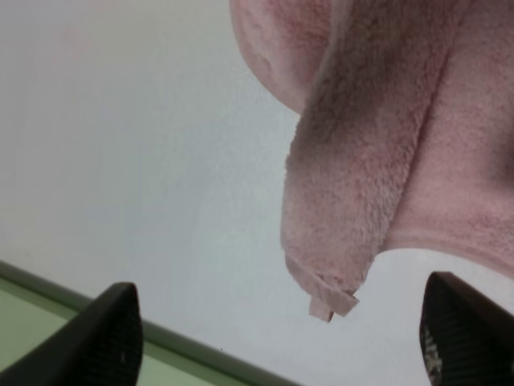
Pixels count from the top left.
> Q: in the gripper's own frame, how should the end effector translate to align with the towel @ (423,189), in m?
Right: 0.047 m, up: 0.019 m.
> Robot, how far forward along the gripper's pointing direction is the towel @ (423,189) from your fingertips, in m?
About 0.038 m.
